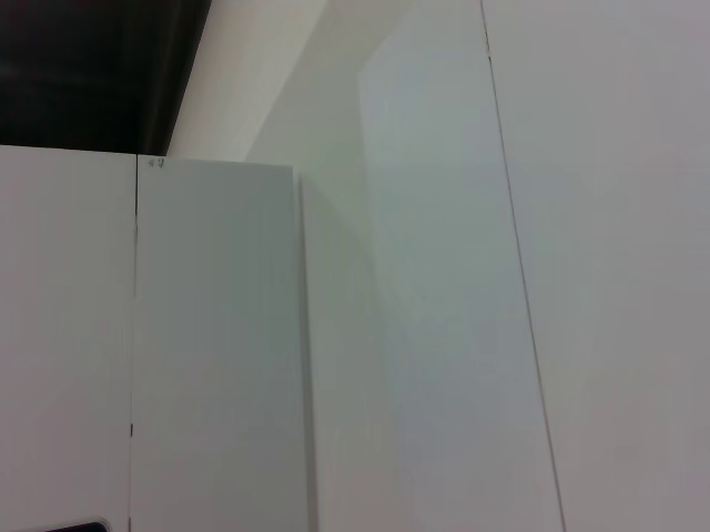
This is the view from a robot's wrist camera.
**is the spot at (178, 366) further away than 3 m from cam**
no

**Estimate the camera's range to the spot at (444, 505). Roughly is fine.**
Somewhere near 0.9 m.

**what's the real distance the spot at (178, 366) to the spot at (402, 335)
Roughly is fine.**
Looks like 0.6 m.

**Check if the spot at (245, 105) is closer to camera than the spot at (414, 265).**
no

